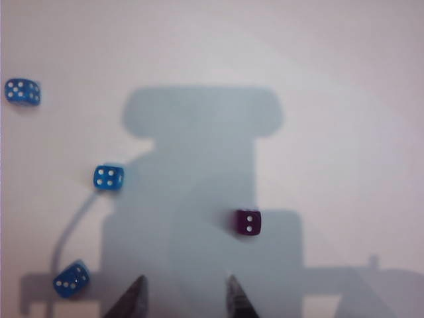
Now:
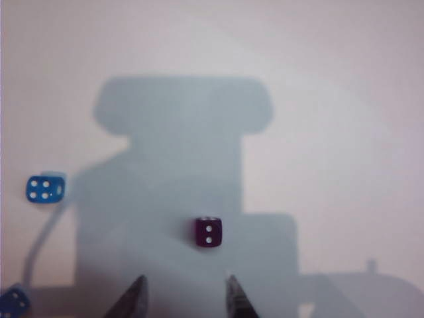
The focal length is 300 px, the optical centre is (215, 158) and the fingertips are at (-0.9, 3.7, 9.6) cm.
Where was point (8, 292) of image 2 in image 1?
[72, 266]
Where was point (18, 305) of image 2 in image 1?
[81, 278]
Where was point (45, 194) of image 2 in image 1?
[110, 181]
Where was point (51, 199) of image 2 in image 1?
[114, 186]
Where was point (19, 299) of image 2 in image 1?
[81, 273]
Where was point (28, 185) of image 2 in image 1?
[95, 173]
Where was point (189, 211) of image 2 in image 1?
[225, 203]
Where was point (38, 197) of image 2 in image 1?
[103, 184]
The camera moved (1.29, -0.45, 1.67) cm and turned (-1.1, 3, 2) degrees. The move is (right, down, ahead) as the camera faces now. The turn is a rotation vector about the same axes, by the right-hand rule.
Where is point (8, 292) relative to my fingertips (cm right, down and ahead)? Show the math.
Match in image 1: (72, 266)
Lens distortion: small
With the camera's turn undone = (72, 266) rotated by (1.1, -3, -2) degrees = (57, 268)
Parallax in x = 57 - 8 = 49 px
Pixels from centre = 57 - 215 = -158 px
Depth = (focal length * move right - pixels from centre * move ahead) / parallax = (300 * 1.29 - (-158) * 1.67) / 49 = (387 - (-263.86)) / 49 = 650.86 / 49 = 13.3 cm
Right of the camera = (x - centre x) * depth / focal length = (8 - 215) * 13.3 / 300 = -9.2 cm
Down from the camera = (y - centre y) * depth / focal length = (292 - 158) * 13.3 / 300 = 5.9 cm
From the fingertips = (right, down, depth) - fingertips = (-9.2, 5.9, 13.3) - (-0.9, 3.7, 9.6) = (-8.3, 2.2, 3.7) cm
Between the fingers? no
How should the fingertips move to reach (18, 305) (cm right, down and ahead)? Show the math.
Match in image 1: (81, 278)
Lens distortion: small
With the camera's turn undone = (81, 278) rotated by (1.1, -3, -2) degrees = (67, 279)
Parallax in x = 67 - 18 = 49 px
Pixels from centre = 67 - 215 = -148 px
Depth = (focal length * move right - pixels from centre * move ahead) / parallax = (300 * 1.29 - (-148) * 1.67) / 49 = (387 - (-247.16)) / 49 = 634.16 / 49 = 12.9 cm
Right of the camera = (x - centre x) * depth / focal length = (18 - 215) * 12.9 / 300 = -8.5 cm
Down from the camera = (y - centre y) * depth / focal length = (305 - 158) * 12.9 / 300 = 6.3 cm
From the fingertips = (right, down, depth) - fingertips = (-8.5, 6.3, 12.9) - (-0.9, 3.7, 9.6) = (-7.6, 2.6, 3.3) cm
Between the fingers? no
